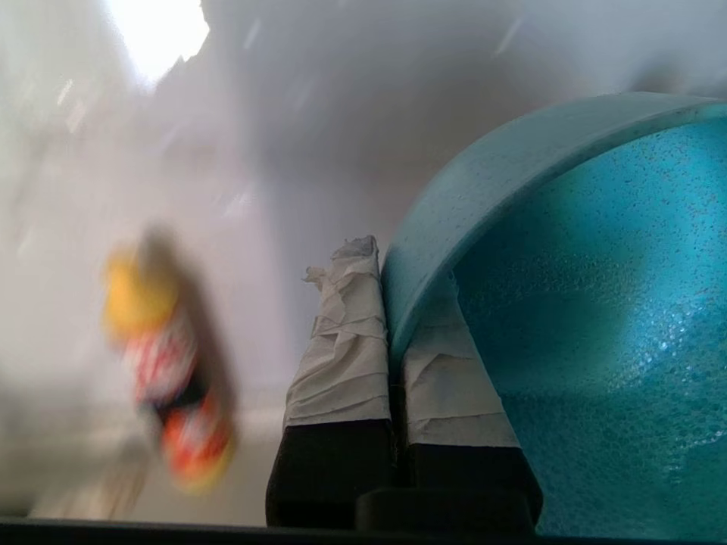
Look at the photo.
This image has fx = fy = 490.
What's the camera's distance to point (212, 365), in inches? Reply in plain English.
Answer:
The z-distance from the camera to point (212, 365) is 20.1 in.
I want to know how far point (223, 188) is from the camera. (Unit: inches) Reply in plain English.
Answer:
In camera coordinates, point (223, 188) has a depth of 17.0 in.
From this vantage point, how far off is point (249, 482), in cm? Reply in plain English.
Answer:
Point (249, 482) has a depth from the camera of 50.1 cm.
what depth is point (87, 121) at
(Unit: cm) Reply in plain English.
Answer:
Point (87, 121) lies at roughly 39.4 cm from the camera.
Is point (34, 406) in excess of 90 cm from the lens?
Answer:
No.
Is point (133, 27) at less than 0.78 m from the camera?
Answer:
Yes.
